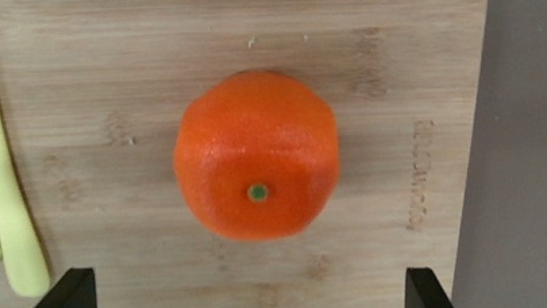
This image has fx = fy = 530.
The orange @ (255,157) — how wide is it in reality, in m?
Approximately 0.068 m.
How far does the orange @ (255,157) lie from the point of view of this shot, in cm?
Looks like 20.6 cm.
